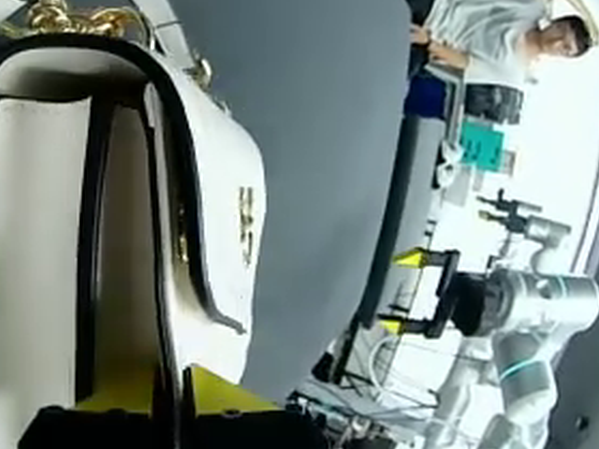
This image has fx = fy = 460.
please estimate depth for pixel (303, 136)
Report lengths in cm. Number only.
45.8
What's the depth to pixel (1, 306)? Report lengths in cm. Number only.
10.0
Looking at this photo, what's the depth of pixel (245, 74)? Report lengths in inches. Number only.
12.8
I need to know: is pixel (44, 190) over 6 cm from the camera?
yes
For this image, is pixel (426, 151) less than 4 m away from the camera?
yes
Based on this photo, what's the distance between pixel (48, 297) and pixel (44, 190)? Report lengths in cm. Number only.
2.8
